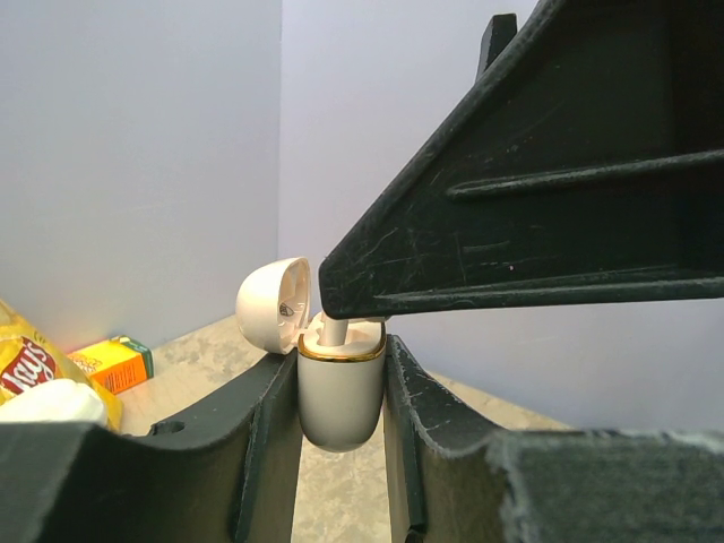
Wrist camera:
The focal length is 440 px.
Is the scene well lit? Yes, the scene is brightly and fairly evenly lit.
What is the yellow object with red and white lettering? It is a Lay's chip bag.
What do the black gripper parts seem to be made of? Black plastic
Which object lies further away from the lens, the spot at (67, 371) or the charging case at (339, 390)? spot at (67, 371)
